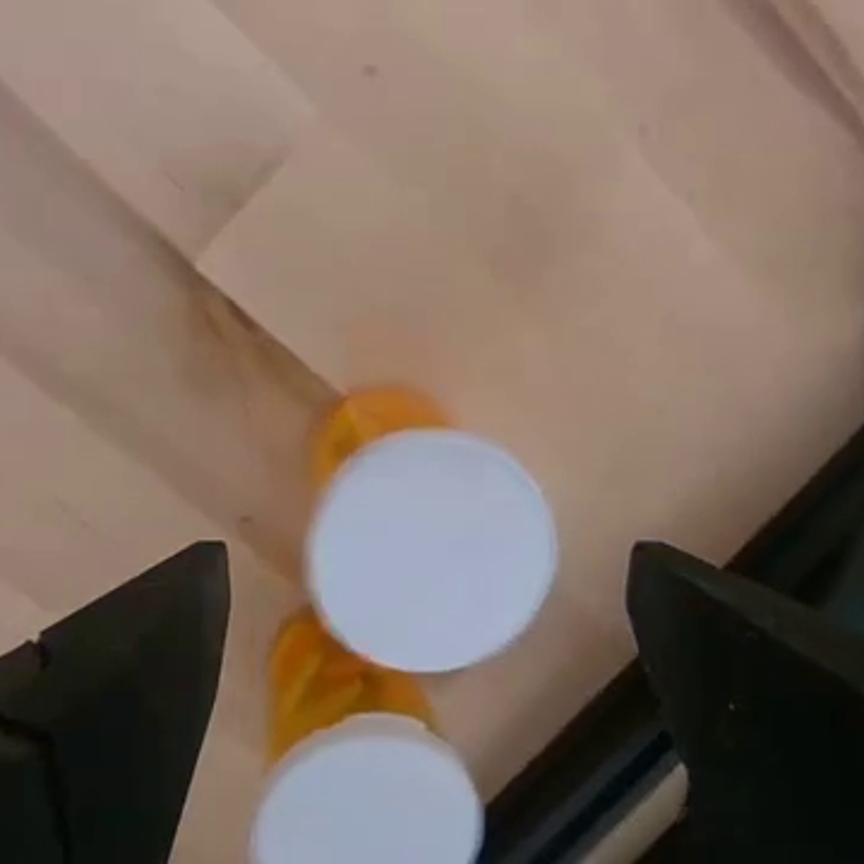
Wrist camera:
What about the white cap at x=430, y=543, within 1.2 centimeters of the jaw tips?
Nope
